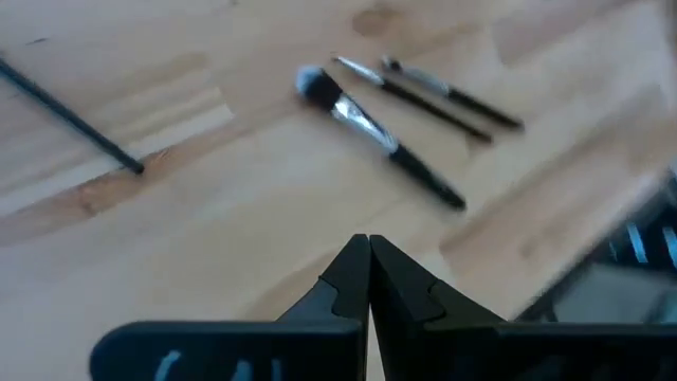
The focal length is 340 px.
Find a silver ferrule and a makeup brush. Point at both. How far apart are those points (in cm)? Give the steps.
Silver ferrule: at (346, 111), depth ≈ 20.8 cm
Makeup brush: at (318, 88), depth ≈ 19.9 cm
Offset in the image plane ≈ 2.0 cm
Depth offset = 20.8 - 19.9 = 0.9 cm
Straight-line distance = √(offset in the image plane² + depth offset²) = √(2.0² + 0.9²) = 2.2 cm
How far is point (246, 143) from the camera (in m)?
0.192
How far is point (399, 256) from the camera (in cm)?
8.8
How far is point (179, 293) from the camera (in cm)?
18.0
